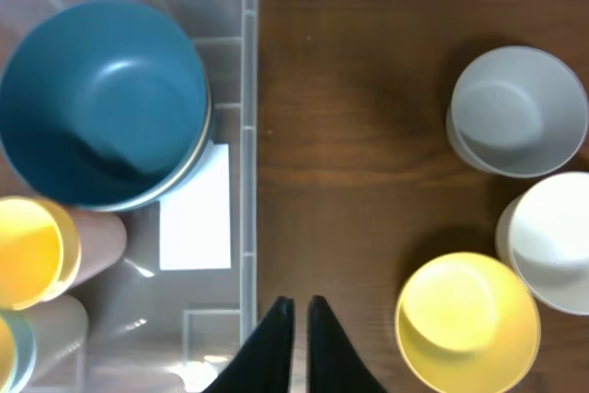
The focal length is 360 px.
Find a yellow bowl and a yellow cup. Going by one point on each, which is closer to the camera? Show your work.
Yellow bowl: pixel (466, 316), depth ≈ 33.6 cm
Yellow cup: pixel (20, 249), depth ≈ 26.5 cm
Depths: 26.5 < 33.6
Closer to the camera: yellow cup
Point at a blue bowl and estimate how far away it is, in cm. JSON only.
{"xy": [105, 96], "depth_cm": 33.6}
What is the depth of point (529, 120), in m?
0.354
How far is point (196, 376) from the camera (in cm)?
33.9
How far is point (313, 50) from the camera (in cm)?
37.4
